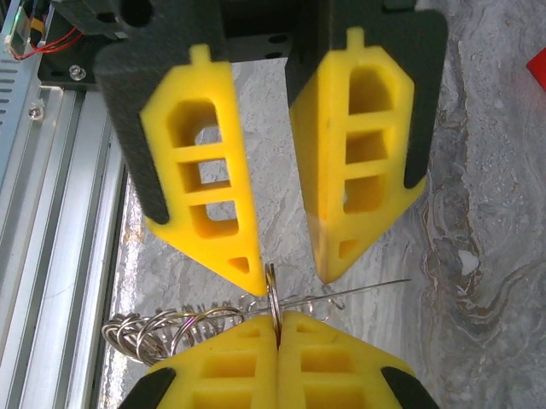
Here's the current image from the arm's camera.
Check whether the distance from the camera to point x=426, y=146 is below 2 inches.
A) No
B) Yes
A
How far does point x=476, y=304 lie from the point of view of this shot?
A) 10.8 inches
B) 7.3 inches
C) 16.0 inches
A
Report the depth value at point x=393, y=152.
A) 5.3 inches
B) 3.2 inches
C) 14.5 inches
D) 8.7 inches
B
Guess how far point x=202, y=202 is from the lens.
A) 5.6 inches
B) 3.1 inches
B
